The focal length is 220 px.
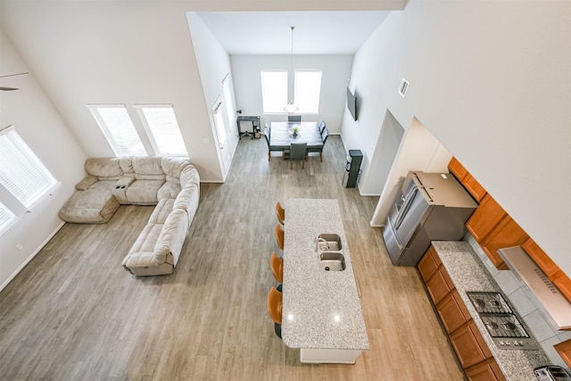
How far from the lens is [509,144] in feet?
6.19

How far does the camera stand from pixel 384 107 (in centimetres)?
451

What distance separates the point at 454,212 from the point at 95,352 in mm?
5725

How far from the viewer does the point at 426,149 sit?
3791 millimetres

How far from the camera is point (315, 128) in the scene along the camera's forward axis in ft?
24.6

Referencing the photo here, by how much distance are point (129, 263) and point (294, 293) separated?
3.01 meters

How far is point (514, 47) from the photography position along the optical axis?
1.84m

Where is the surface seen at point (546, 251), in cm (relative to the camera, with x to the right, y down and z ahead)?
(193, 45, 164)

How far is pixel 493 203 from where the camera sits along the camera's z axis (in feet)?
9.38

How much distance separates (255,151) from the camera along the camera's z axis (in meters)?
7.66

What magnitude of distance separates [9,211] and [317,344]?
6.02 meters

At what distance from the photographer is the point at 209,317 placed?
3.66 metres

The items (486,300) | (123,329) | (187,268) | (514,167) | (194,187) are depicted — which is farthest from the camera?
(194,187)

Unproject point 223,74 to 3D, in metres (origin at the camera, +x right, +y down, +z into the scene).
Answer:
(-1.80, -3.36, 6.42)

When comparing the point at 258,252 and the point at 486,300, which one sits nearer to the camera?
the point at 486,300

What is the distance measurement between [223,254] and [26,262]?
389 cm

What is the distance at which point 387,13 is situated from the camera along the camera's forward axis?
171 inches

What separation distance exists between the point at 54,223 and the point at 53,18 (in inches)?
161

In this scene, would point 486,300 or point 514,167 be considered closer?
point 514,167

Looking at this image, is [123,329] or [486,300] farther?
[123,329]

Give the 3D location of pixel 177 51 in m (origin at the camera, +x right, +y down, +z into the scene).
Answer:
(-2.07, -2.68, 4.25)

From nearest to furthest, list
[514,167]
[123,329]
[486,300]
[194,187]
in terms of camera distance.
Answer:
[514,167] < [486,300] < [123,329] < [194,187]

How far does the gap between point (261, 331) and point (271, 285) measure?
0.76 metres
